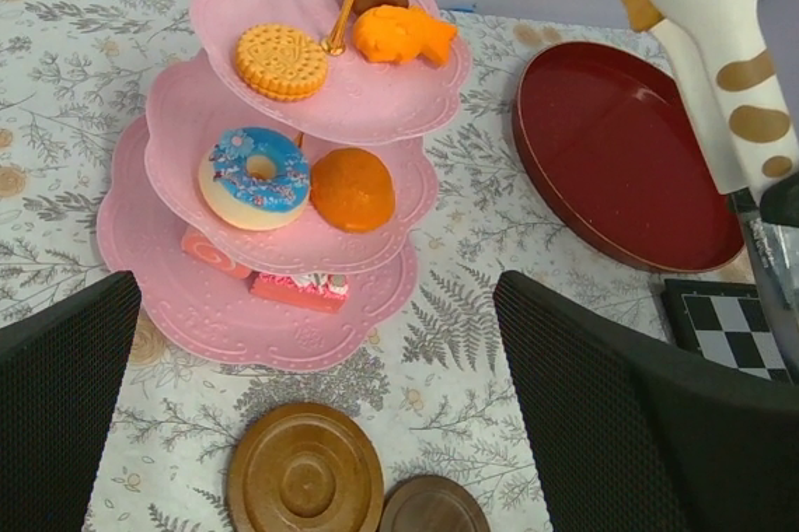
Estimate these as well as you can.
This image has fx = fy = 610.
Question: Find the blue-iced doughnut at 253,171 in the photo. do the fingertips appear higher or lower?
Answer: lower

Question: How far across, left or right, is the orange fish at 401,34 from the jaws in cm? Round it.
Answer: right 4

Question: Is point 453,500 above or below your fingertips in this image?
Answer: below

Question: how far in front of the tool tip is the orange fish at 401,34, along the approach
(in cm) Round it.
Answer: 20

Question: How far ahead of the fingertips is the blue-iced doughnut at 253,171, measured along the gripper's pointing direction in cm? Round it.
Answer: 17

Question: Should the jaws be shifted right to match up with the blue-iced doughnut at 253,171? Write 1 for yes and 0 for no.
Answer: 0

